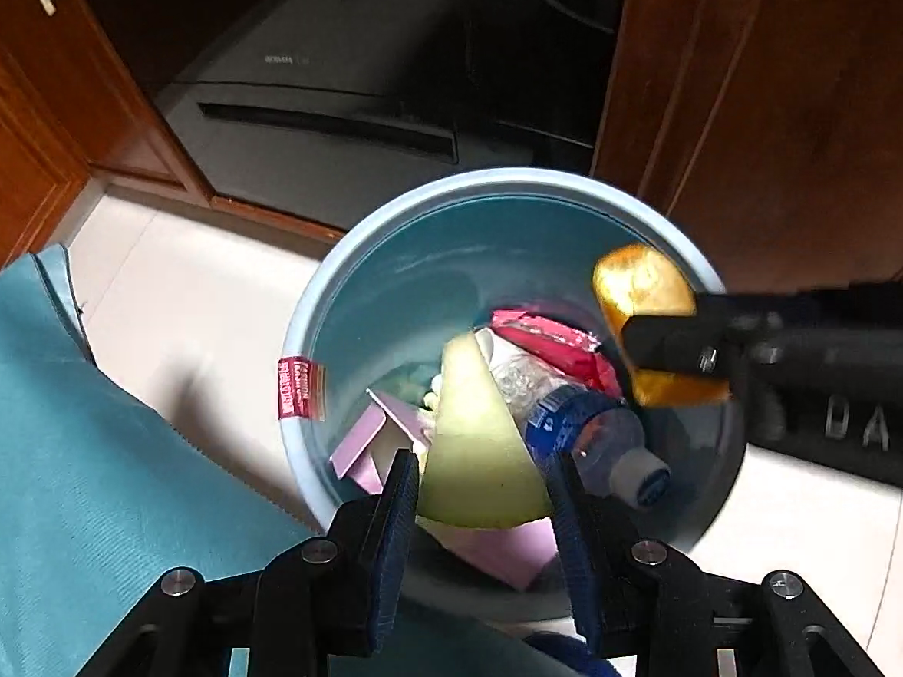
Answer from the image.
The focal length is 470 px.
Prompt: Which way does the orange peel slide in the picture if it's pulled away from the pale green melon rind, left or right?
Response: right

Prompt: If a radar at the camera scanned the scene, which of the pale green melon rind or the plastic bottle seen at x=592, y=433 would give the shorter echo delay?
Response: the pale green melon rind

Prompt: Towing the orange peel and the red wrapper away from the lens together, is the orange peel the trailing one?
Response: yes

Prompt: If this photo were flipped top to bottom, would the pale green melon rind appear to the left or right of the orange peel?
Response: left

